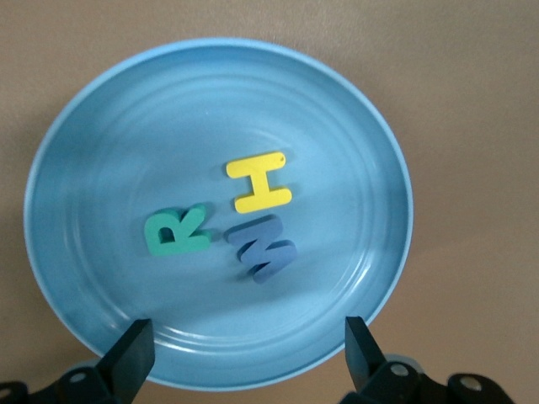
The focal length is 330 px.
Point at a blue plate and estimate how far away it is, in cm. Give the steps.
Position in the image: (143, 145)
Edges: (24, 214), (412, 214)
Size in the image = 412 - 24 = 388 px
Real size: about 19.2 cm
Depth = focal length * real size / size in the image = 330 * 19.2 / 388 = 16.3 cm
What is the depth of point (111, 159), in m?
0.166
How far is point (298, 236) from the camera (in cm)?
19.6
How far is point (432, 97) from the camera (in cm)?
18.4
